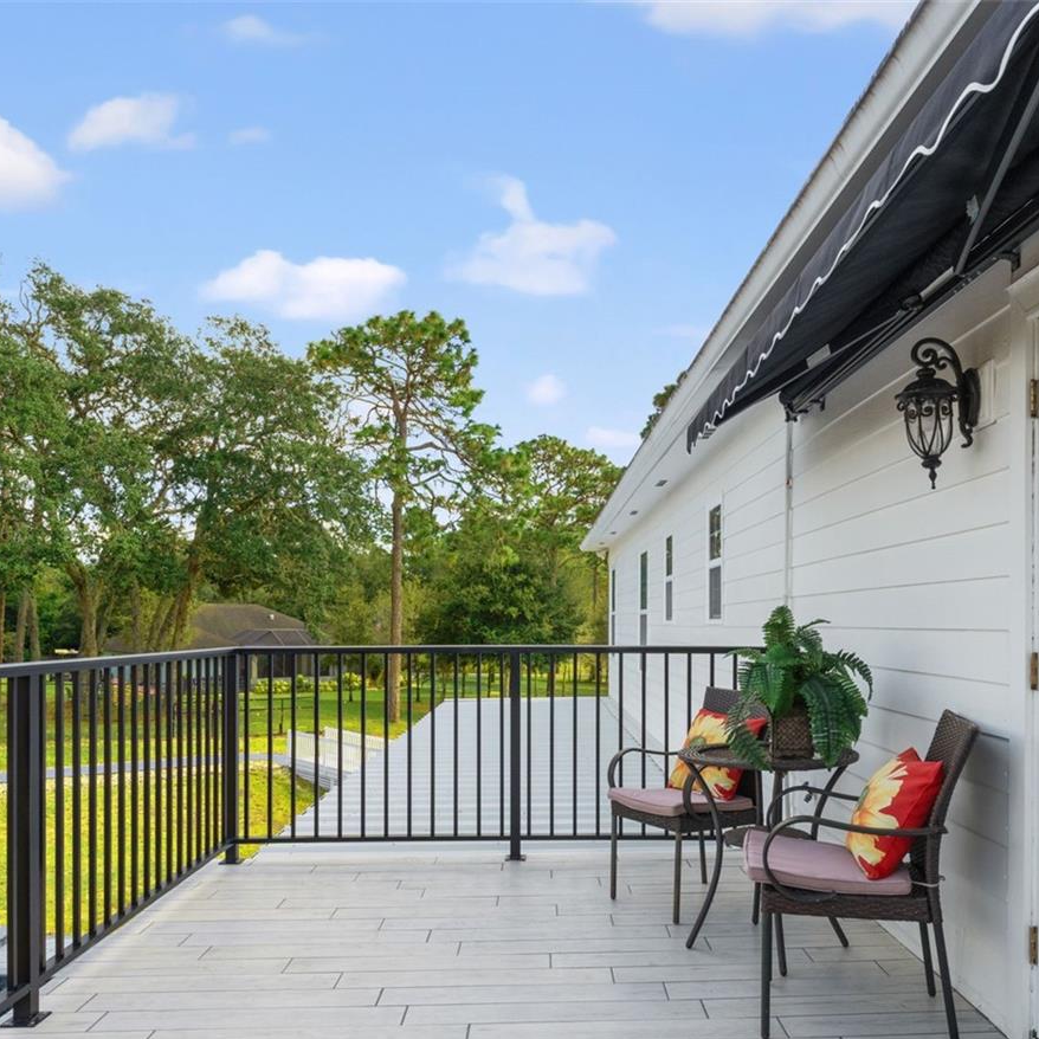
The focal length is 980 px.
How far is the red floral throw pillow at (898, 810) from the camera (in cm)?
270.5
